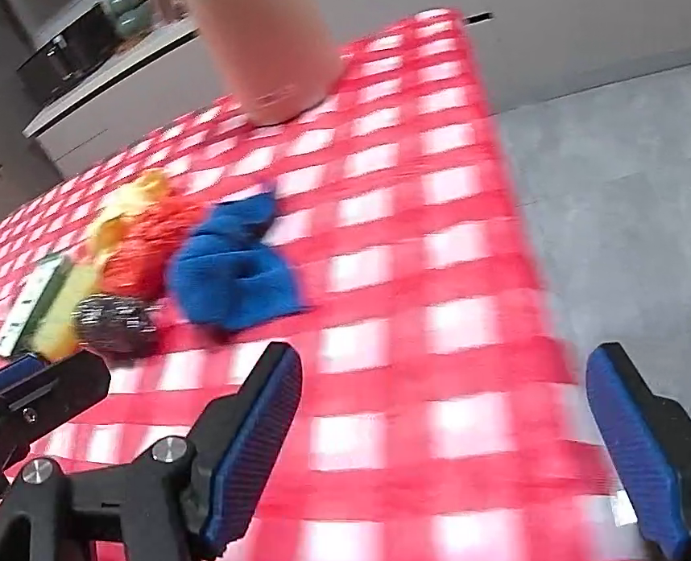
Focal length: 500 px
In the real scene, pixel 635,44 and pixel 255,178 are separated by 1734 millimeters, point to point.
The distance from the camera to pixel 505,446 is 195 millimeters.
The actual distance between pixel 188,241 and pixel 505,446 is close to 244 millimeters.
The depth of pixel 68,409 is 149 millimeters.
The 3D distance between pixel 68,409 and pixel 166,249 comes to 244 millimeters.
